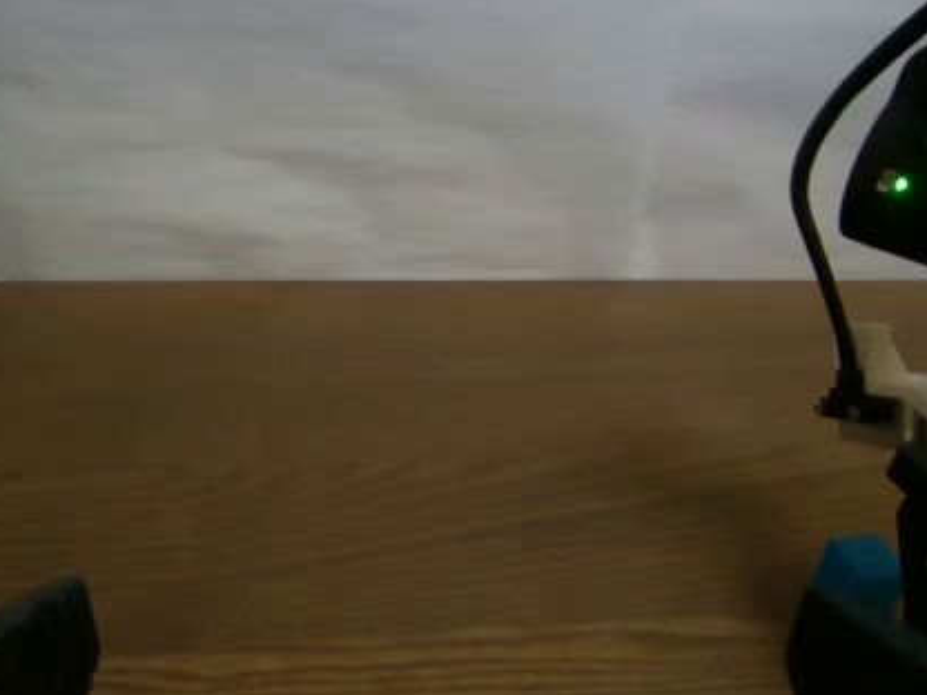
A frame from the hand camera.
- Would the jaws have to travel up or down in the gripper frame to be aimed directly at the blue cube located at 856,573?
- Down.
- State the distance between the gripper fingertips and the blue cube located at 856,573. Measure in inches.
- 11.7 in.
